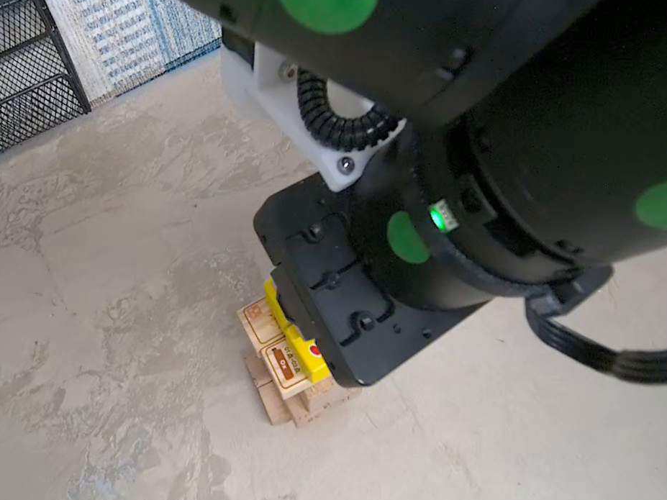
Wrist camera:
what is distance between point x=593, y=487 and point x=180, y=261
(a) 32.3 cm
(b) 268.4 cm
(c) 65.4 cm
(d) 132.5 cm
a
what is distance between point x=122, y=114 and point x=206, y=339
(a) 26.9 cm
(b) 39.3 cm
a
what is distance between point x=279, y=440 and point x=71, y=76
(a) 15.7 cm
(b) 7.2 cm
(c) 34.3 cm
c
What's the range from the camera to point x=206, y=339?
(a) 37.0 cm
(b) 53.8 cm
a
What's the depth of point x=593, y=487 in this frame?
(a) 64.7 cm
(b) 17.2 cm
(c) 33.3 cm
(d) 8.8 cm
c
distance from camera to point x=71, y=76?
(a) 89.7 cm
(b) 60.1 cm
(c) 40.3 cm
c
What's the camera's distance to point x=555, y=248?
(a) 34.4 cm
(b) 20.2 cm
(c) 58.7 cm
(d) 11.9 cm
d
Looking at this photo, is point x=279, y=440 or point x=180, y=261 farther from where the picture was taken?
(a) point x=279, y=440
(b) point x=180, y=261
b
